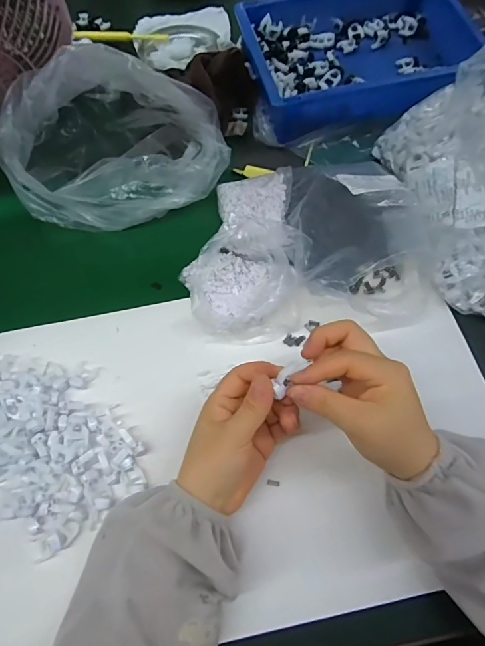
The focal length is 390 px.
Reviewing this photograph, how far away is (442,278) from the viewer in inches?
16.55

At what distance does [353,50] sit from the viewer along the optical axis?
599mm

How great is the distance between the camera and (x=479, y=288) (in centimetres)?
41.0

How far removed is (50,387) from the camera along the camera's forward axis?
371 mm

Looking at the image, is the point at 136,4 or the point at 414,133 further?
the point at 136,4

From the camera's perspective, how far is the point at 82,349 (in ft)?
1.33

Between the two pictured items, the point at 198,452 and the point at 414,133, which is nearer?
the point at 198,452

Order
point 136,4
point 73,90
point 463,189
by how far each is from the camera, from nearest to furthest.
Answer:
point 463,189 → point 73,90 → point 136,4

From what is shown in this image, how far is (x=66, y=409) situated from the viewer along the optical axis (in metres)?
0.36

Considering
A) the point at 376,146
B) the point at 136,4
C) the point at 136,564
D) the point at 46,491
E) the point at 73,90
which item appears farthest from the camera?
the point at 136,4

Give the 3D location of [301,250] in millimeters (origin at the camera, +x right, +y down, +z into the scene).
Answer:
(61, -77, 419)

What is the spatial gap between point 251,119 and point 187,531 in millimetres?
520

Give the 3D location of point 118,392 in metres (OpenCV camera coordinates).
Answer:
(-0.125, 0.070, 0.384)

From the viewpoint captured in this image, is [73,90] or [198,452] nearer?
[198,452]

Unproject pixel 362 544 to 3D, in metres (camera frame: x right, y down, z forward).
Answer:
(0.100, 0.188, 0.333)

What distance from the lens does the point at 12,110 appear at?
1.426 ft

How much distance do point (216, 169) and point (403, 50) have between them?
37.6 cm

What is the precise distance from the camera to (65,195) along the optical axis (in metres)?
0.43

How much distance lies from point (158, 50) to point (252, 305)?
1.529 ft

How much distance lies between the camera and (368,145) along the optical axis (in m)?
0.56

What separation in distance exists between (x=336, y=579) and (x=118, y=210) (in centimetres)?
44.0

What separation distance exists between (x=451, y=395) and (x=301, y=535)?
0.21 meters

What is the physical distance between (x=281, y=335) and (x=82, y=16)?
25.88 inches
